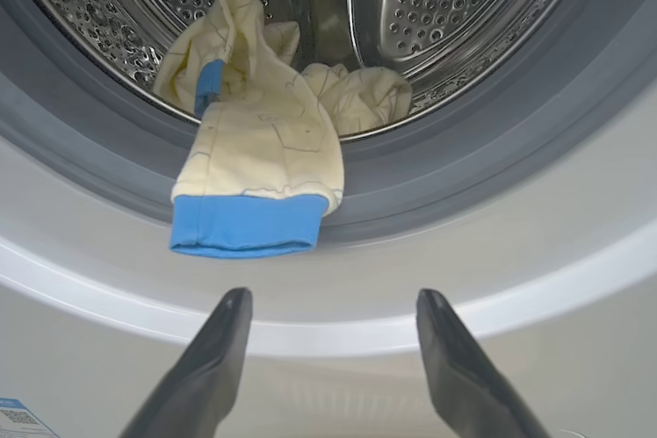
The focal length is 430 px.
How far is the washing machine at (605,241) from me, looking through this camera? Its depth is about 22.2 cm.
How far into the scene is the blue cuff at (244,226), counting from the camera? 19.4 cm.
